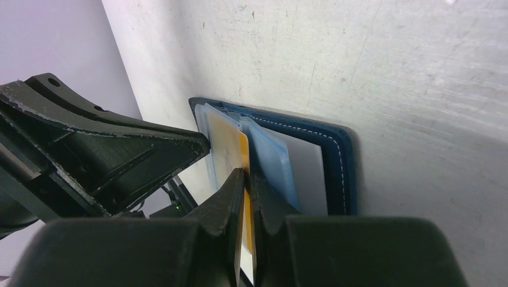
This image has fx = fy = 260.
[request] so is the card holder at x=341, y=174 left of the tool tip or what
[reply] nope
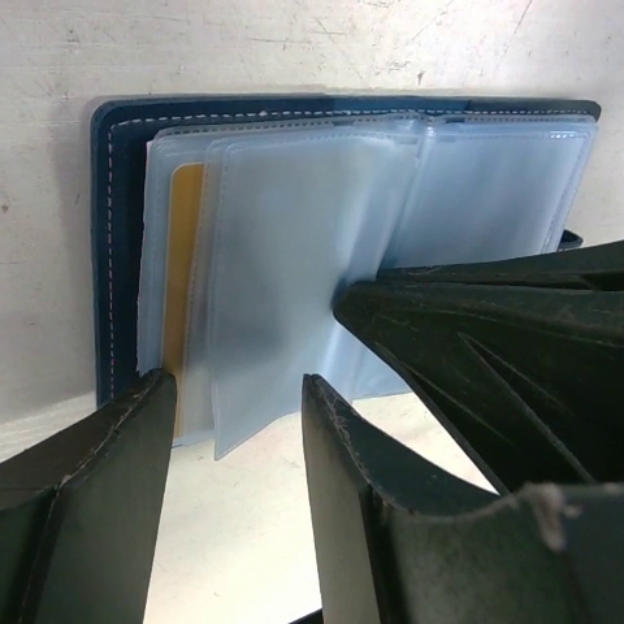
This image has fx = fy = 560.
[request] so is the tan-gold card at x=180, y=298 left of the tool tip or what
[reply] yep
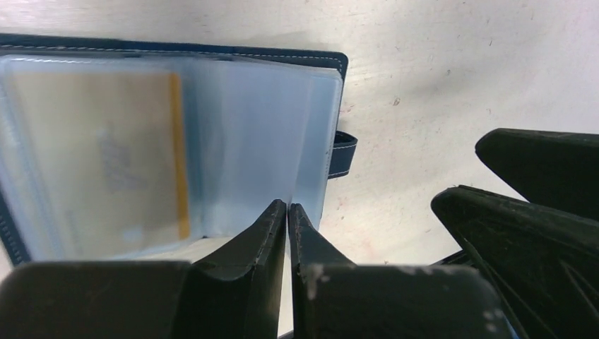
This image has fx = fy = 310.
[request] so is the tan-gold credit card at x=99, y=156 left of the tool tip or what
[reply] yep
